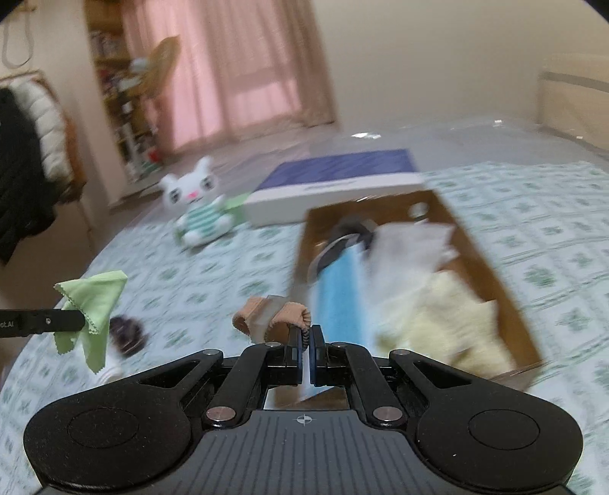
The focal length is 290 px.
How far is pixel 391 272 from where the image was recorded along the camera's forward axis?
0.276 metres

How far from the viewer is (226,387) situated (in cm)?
7.3

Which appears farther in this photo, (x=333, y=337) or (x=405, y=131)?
(x=405, y=131)

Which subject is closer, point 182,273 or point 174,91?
point 182,273

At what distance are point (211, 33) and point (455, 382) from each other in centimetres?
235.0

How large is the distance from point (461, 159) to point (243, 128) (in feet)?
5.457

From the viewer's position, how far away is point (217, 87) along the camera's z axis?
174.0cm

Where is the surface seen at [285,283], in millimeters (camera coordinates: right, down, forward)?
(-27, 30, 408)

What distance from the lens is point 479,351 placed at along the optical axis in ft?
0.649

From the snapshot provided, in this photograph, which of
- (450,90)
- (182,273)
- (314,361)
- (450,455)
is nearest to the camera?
(450,455)

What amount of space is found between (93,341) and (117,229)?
68.07 inches

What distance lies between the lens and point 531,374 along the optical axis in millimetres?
151

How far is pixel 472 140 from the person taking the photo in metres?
0.834

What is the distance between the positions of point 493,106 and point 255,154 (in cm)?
127.7

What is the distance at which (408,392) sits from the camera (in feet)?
0.250

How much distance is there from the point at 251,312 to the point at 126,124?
1813 mm

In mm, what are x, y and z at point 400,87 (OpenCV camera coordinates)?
(452, -824, 1101)

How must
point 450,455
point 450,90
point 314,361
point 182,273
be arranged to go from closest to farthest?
point 450,455 < point 314,361 < point 182,273 < point 450,90

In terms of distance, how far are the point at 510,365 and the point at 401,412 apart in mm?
199

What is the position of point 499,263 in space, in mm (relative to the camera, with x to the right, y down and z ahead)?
(269, 1, 326)

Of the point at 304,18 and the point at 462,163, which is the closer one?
the point at 462,163

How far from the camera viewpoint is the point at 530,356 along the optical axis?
16.4cm

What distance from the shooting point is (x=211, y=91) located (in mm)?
1760
